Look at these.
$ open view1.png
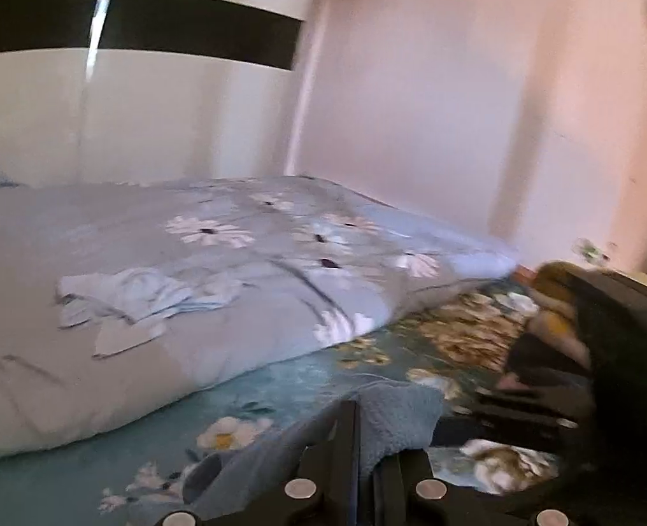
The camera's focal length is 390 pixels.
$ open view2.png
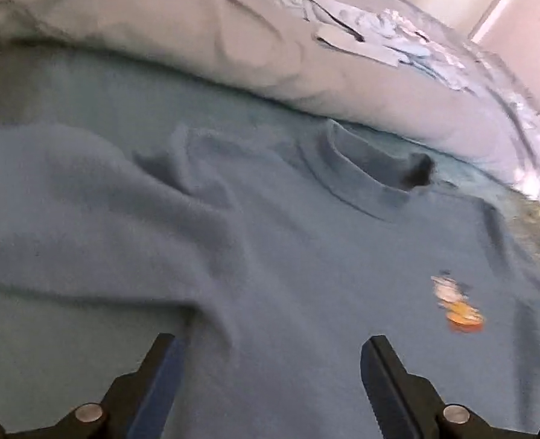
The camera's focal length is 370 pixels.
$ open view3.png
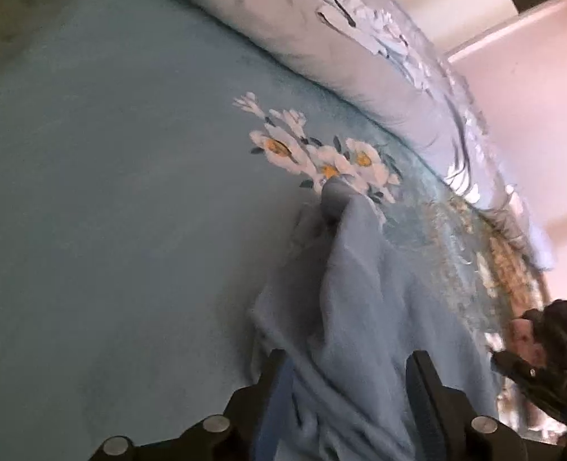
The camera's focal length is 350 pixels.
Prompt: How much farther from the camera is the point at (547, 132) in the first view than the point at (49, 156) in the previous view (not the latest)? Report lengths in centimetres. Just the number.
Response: 175.9

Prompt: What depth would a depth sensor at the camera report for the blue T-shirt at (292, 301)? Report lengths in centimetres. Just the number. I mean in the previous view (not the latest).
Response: 21.2

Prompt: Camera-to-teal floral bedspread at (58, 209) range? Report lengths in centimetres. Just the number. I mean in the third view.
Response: 15.1

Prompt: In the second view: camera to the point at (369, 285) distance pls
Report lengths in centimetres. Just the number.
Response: 24.3

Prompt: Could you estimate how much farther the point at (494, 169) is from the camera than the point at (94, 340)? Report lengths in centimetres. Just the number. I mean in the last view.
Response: 56.9

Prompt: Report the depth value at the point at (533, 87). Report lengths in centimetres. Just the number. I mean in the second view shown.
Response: 226.7

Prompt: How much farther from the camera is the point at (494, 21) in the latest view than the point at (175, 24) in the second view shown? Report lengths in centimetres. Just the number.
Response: 115.1

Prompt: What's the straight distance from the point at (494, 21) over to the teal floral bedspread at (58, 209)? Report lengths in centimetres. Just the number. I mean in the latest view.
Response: 215.4

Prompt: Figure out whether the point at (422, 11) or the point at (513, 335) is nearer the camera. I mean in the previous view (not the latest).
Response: point at (513, 335)

